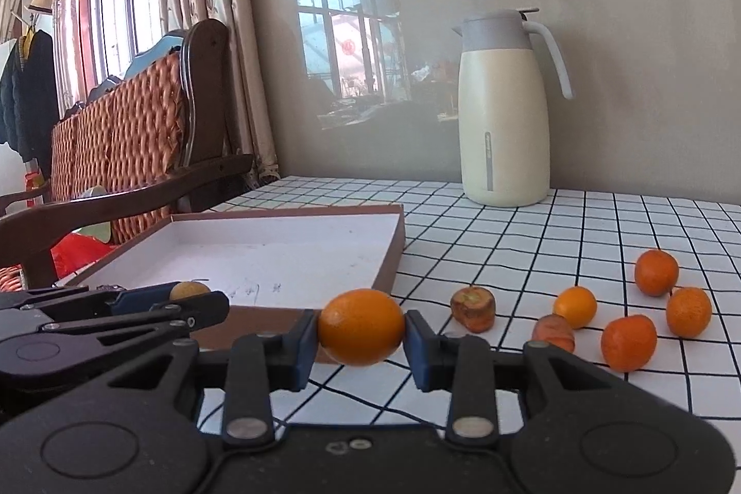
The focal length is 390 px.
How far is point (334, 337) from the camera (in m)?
0.128
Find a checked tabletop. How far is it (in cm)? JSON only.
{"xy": [525, 238], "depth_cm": 40.4}
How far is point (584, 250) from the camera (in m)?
0.356
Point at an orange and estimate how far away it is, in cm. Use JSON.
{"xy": [361, 327], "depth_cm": 12.6}
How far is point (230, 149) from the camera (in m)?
0.879
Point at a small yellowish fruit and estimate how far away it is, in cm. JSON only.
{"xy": [190, 288], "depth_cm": 20.5}
